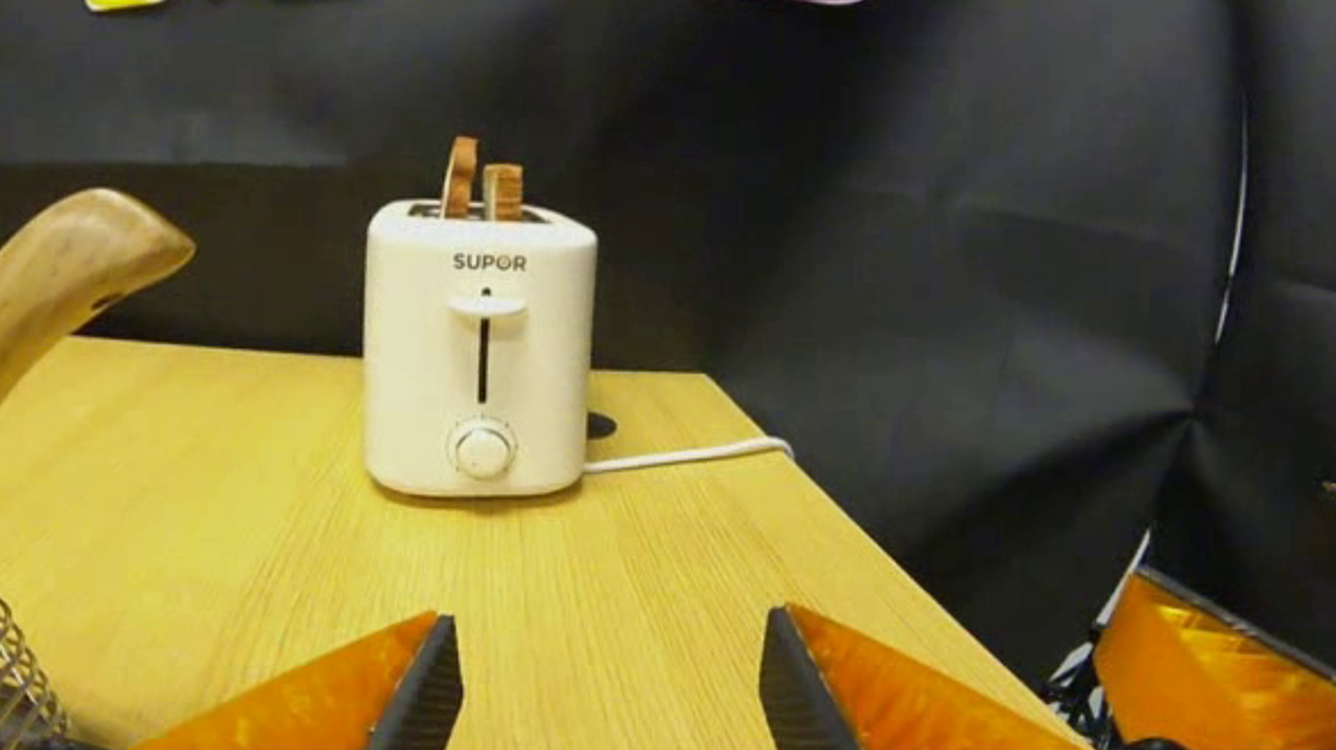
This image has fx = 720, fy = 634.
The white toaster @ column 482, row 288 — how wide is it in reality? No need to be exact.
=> 12cm
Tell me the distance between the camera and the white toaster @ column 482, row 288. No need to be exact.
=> 34cm
